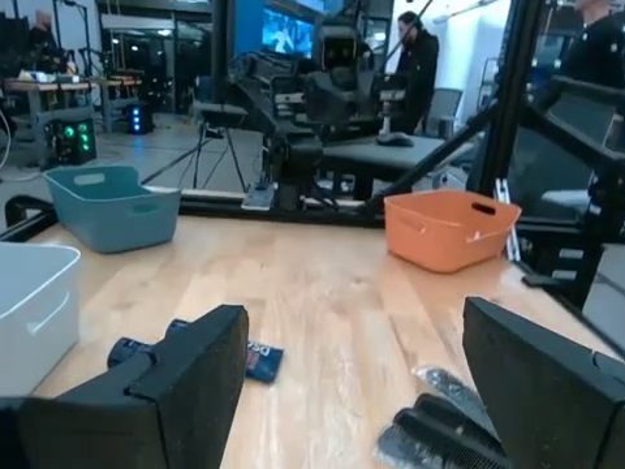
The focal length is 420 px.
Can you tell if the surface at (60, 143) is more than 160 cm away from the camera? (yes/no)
Yes
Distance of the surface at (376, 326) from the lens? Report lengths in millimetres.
About 453 mm
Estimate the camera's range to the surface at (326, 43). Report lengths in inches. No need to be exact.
About 22 in
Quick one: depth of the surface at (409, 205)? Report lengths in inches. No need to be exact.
About 27 in
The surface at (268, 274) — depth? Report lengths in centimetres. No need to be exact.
About 55 cm
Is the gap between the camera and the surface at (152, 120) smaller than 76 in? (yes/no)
No
